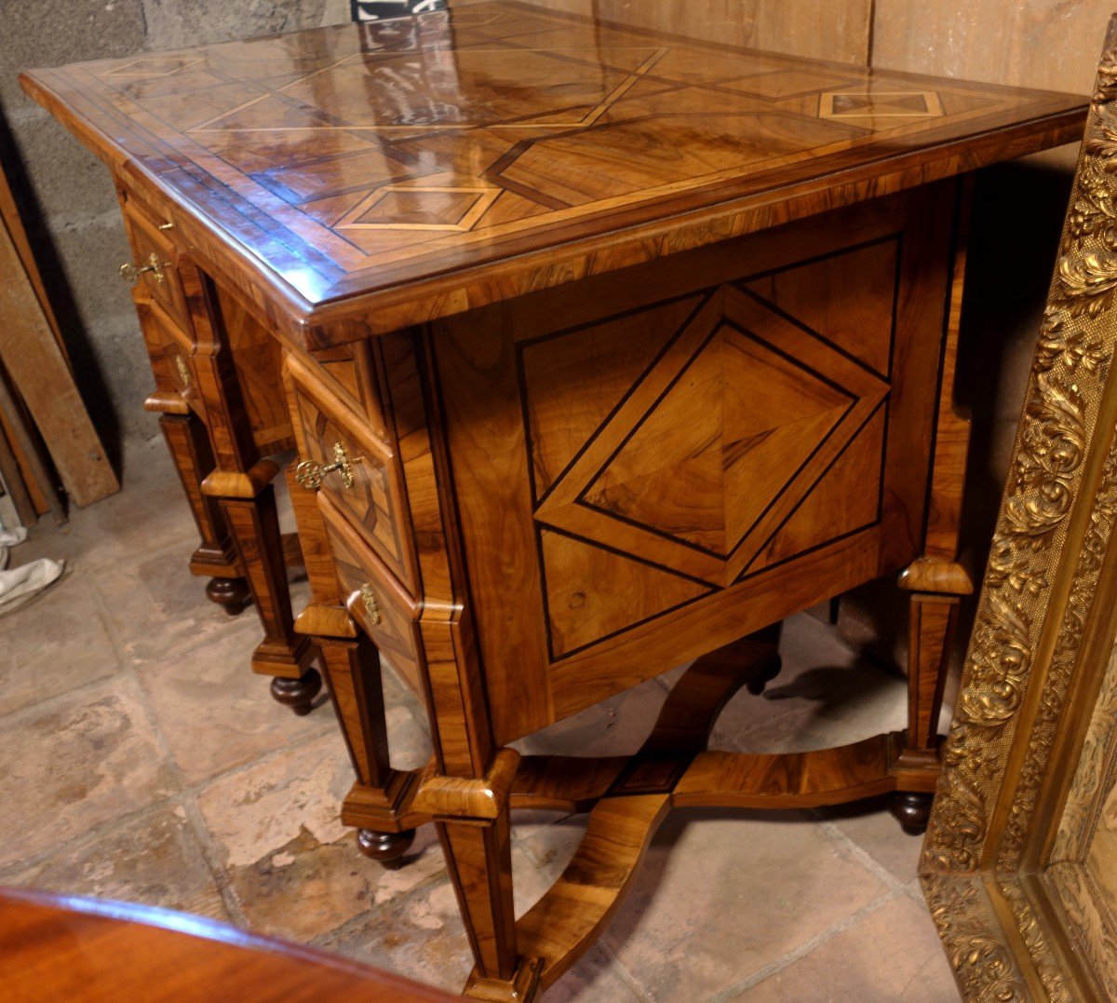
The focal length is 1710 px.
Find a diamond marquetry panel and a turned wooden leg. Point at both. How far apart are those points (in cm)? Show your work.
Diamond marquetry panel: at (708, 440), depth ≈ 177.6 cm
Turned wooden leg: at (923, 706), depth ≈ 208.4 cm
Offset across the image ≈ 42.5 cm
Depth offset = 208.4 - 177.6 = 30.8 cm
Distance = √(offset across the image² + depth offset²) = √(42.5² + 30.8²) = 52.5 cm
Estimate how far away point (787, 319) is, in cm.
176.3
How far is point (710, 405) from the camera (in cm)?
175.9
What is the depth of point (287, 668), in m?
2.575
